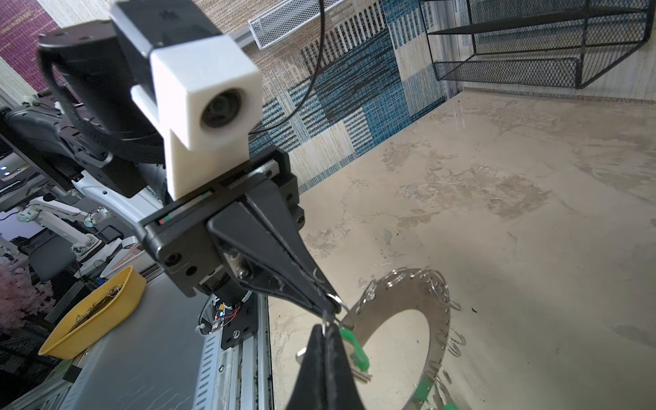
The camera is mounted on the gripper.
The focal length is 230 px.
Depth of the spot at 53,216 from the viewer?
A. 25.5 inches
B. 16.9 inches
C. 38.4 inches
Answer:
C
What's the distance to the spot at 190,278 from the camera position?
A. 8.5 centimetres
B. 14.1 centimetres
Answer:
B
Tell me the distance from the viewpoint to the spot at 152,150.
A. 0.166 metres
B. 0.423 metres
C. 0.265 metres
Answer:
A
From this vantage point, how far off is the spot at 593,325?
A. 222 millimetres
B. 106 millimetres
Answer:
A
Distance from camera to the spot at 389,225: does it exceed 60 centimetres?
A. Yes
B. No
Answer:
B
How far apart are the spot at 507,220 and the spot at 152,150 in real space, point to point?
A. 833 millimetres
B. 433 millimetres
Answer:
B
